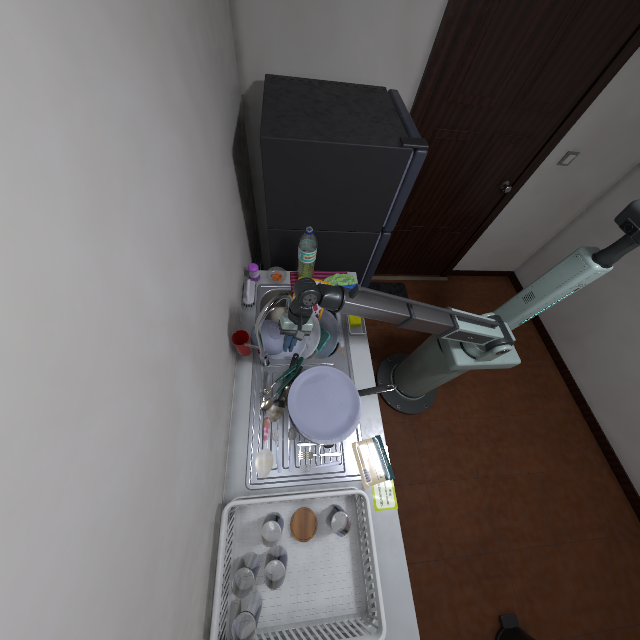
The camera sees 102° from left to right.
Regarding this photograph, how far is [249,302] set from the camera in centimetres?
120.8

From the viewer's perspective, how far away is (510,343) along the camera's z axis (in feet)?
3.621

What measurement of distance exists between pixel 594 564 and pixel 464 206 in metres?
2.484

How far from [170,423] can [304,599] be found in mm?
731

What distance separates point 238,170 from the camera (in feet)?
3.929

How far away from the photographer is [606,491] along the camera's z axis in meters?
1.818

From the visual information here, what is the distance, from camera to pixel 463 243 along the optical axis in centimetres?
228.4

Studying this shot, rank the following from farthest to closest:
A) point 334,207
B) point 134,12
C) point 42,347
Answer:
point 334,207, point 134,12, point 42,347

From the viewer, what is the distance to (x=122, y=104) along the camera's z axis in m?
0.352

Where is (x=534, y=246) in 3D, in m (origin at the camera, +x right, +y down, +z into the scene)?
(2.008, -0.688, 2.399)

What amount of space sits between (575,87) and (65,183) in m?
2.202

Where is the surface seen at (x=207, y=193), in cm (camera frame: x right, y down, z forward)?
(-31.9, -35.8, 72.6)

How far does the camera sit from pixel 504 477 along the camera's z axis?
5.882 feet

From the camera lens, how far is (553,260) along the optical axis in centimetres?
230.6

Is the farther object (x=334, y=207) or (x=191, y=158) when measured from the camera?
(x=334, y=207)

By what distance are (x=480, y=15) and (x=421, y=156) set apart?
0.744 metres

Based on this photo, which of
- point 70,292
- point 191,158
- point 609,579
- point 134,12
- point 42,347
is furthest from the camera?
point 609,579

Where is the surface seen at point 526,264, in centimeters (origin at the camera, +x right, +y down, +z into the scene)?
(206.8, -55.6, 256.7)

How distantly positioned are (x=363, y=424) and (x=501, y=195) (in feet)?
6.419

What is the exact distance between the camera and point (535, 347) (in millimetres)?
2357

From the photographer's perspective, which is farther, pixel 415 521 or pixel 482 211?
pixel 482 211

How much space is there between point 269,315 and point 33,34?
1.188m

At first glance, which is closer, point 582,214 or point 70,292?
point 70,292
